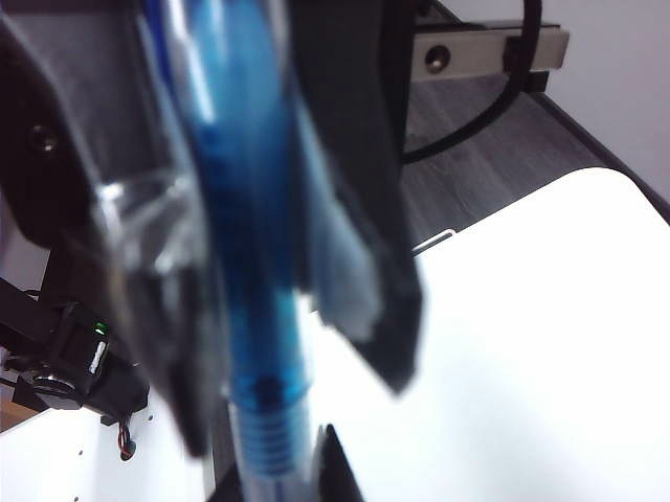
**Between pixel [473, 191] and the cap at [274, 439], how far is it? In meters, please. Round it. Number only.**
1.45

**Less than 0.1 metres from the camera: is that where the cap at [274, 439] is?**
yes

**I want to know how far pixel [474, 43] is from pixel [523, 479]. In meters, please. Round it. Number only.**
0.40

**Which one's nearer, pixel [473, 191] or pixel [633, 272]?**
pixel [633, 272]

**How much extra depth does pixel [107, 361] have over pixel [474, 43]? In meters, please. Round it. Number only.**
0.37

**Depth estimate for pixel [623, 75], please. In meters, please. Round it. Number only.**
1.04

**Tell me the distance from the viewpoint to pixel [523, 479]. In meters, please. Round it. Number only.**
0.42

